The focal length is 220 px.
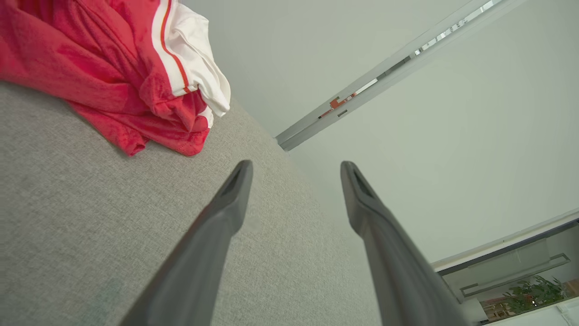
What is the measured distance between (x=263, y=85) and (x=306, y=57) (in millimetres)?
158

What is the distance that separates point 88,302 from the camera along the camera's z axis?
0.13m

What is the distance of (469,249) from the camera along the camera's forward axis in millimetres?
1049

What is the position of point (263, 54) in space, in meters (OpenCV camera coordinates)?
(-0.076, -0.303, 0.653)

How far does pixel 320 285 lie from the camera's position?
1.034ft

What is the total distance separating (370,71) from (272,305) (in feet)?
2.13

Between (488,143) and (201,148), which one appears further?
(488,143)

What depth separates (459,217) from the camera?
944 millimetres

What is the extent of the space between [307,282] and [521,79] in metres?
0.86

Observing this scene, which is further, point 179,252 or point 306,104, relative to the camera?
point 306,104

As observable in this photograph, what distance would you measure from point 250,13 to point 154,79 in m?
0.55

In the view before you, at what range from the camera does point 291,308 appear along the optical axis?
0.25 m

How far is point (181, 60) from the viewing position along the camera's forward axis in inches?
7.12

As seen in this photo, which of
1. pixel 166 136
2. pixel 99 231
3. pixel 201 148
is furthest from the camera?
pixel 201 148

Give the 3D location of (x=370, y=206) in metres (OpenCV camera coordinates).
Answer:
(0.028, 0.018, 0.078)

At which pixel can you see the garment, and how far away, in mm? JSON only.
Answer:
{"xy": [113, 68], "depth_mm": 177}

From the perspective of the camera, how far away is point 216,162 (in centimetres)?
27.7

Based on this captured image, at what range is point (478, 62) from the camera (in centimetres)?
62.2
